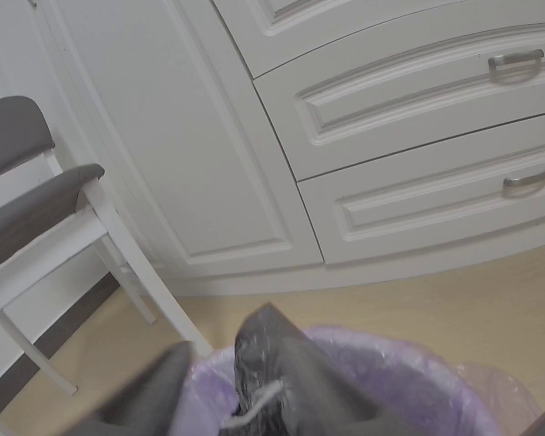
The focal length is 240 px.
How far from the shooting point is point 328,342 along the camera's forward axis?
157mm

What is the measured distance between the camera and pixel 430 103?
0.301 meters

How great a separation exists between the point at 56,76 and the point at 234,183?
58.7 cm

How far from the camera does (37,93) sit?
444mm

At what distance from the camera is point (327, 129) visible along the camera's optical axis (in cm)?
36.2

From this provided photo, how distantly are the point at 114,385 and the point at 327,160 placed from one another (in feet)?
2.358

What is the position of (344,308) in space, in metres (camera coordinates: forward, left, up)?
(0.455, -0.149, -0.180)

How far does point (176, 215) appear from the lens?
53.6 cm

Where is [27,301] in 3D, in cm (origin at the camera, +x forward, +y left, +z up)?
(57.7, 93.8, -33.0)

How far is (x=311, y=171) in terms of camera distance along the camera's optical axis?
40.3 centimetres

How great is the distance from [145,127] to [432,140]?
1.747ft

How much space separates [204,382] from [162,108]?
0.455m

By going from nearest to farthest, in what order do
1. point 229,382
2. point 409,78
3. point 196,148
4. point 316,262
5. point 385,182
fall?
point 229,382 → point 409,78 → point 385,182 → point 196,148 → point 316,262

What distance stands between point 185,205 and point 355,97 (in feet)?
1.326

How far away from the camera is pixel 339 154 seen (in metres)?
0.377

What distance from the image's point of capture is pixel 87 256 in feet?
2.799

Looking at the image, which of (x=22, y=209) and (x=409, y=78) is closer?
(x=22, y=209)

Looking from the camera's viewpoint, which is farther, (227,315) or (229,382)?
(227,315)

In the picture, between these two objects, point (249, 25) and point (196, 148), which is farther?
point (196, 148)

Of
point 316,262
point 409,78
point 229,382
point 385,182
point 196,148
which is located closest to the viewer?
point 229,382

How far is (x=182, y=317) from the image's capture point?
13.53 inches

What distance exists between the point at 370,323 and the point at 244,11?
0.561 meters

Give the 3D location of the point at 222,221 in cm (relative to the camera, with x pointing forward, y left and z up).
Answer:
(50.9, 10.9, -0.8)
